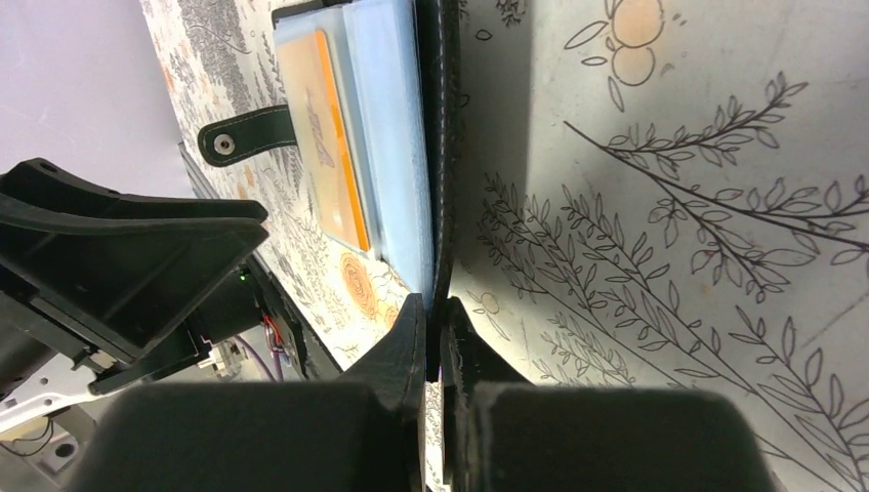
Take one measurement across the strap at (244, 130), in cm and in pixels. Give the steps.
Actual size ≈ 1.9 cm
Edges: (239, 114), (252, 155)
Size in the image = sqrt((252 - 239)^2 + (155 - 114)^2) = 43 px
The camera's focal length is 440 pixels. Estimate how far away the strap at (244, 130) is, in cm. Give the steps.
Distance = focal length * actual size / size in the image = 440 * 1.9 / 43 = 19.4 cm
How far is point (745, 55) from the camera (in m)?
0.070
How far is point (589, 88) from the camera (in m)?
0.093
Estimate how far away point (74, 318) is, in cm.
19.0
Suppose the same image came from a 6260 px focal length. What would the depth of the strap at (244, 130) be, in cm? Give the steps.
Distance = focal length * actual size / size in the image = 6260 * 1.9 / 43 = 276.6 cm
